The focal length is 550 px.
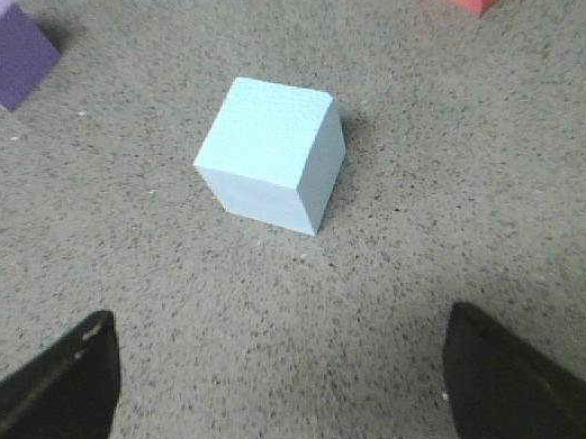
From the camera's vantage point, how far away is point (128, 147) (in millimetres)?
382

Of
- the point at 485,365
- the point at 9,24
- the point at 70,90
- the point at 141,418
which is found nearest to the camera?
the point at 485,365

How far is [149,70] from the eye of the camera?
1.341 ft

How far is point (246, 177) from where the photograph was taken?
0.283 meters

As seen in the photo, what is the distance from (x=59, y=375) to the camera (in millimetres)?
88

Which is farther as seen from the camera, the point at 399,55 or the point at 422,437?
the point at 399,55

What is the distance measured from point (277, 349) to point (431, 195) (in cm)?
12.4

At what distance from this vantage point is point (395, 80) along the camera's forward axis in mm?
361

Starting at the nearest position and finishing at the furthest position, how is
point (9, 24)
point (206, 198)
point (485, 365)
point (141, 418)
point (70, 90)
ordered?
point (485, 365) < point (141, 418) < point (206, 198) < point (9, 24) < point (70, 90)

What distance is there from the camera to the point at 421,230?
12.42 inches

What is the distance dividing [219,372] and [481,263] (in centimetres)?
15.3

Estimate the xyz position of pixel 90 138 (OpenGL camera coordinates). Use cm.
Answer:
(-14.5, 5.8, -39.2)

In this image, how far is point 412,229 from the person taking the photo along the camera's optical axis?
317mm

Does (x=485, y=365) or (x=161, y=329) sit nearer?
(x=485, y=365)

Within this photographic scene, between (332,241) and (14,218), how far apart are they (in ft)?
0.720

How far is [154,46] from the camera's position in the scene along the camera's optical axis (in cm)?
41.8

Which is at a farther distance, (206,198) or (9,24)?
(9,24)

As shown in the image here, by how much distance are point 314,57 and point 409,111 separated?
81mm

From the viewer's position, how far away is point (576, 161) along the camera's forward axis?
0.314m

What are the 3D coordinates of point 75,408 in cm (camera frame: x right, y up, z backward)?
(-3.6, -3.1, -9.4)

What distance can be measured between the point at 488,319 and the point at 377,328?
0.639 ft

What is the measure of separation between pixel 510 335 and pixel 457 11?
0.326 m

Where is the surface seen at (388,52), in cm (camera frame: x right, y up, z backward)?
(6.4, 11.3, -37.2)
